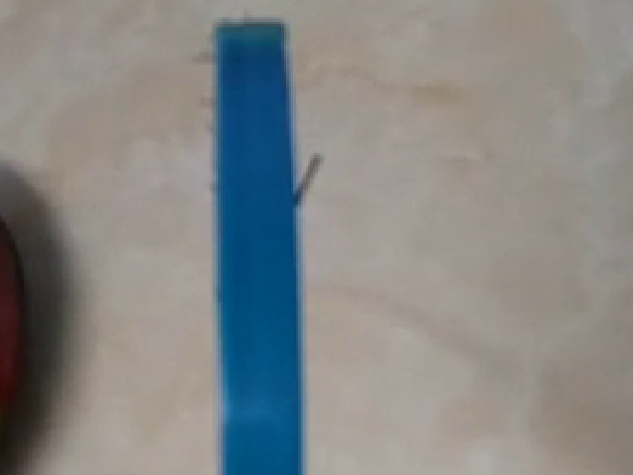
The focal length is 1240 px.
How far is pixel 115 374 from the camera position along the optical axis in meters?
0.359

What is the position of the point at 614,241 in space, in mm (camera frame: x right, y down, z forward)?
(73, 1, 299)

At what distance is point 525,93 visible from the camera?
0.331 meters

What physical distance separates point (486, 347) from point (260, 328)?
7.77 inches

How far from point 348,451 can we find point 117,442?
0.244ft

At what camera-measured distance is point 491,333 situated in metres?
0.305

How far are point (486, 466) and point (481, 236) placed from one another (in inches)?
2.40

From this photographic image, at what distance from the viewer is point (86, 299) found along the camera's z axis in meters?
0.378

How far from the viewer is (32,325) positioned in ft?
1.261

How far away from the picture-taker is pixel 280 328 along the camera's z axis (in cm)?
11.3

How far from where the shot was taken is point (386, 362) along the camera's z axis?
1.038 feet

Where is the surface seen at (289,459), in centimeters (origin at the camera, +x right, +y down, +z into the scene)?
(-0.2, 2.0, 11.4)

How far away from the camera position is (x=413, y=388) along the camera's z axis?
309mm

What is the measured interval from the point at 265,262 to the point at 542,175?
0.697ft

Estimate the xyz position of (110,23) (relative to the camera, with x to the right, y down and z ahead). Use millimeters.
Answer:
(-73, -76, 432)

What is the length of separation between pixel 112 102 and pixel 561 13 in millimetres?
157

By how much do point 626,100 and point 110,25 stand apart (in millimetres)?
197

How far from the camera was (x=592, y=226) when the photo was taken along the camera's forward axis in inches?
11.96
